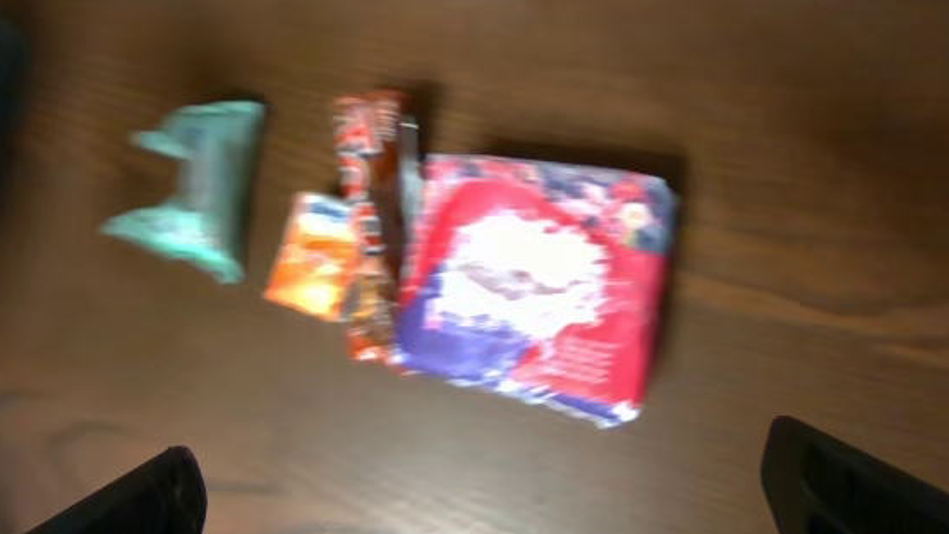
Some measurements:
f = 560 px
Panning which way, left or right, would be a mistake if you want the teal pack at (x=189, y=227) centred in the shot? Return JSON. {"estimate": "right"}
Which word wrongly describes where the packet at (x=532, y=284) is relative to the teal pack at (x=189, y=227), right or left? Return JSON. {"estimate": "left"}
